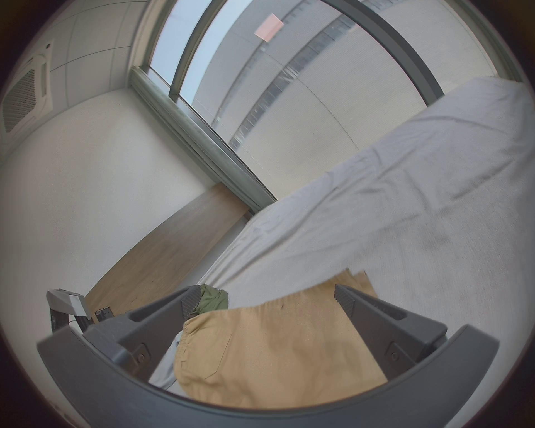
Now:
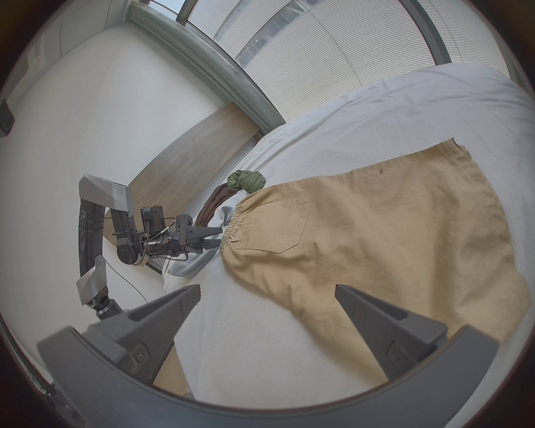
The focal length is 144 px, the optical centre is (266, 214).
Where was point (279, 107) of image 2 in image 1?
[269, 185]
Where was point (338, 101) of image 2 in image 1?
[324, 182]
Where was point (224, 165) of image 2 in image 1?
[208, 252]
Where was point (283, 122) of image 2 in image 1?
[272, 201]
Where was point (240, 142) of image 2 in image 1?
[227, 225]
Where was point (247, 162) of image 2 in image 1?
[229, 254]
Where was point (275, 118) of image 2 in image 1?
[264, 198]
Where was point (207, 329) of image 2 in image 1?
out of view
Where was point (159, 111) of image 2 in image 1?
[147, 191]
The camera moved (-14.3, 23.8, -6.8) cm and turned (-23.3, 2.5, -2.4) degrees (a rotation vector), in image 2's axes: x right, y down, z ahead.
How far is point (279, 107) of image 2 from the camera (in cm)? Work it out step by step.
Match in image 1: (269, 185)
Lens distortion: too large to triangulate
Depth ~ 115.4 cm
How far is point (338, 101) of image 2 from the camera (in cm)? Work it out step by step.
Match in image 1: (324, 182)
Lens distortion: too large to triangulate
Depth ~ 64.0 cm
